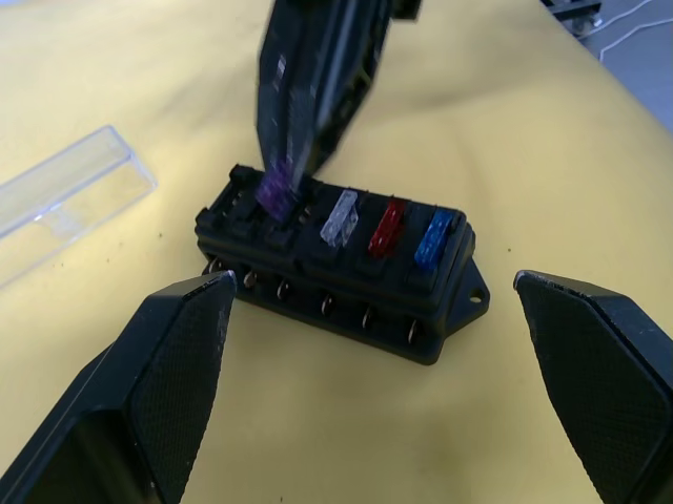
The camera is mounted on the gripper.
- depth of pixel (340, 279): 13.4 centimetres.
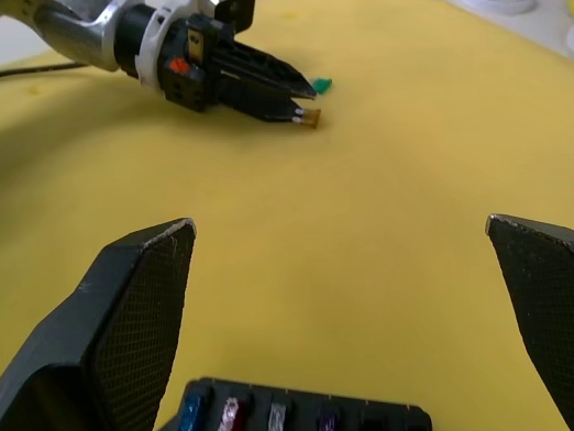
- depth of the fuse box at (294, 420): 16.2 centimetres.
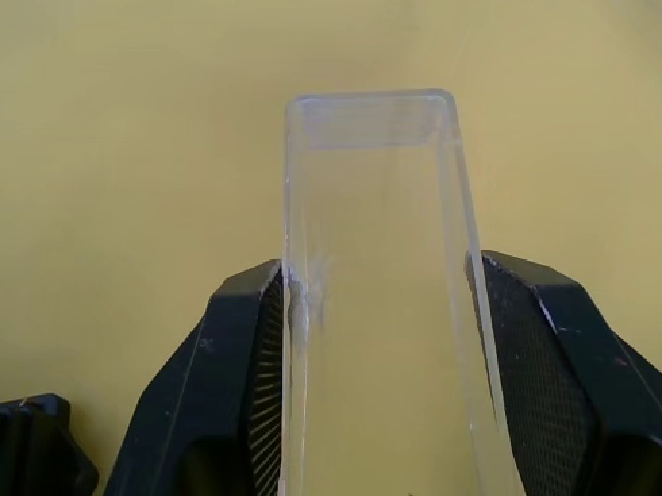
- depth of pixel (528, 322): 7.4 centimetres.
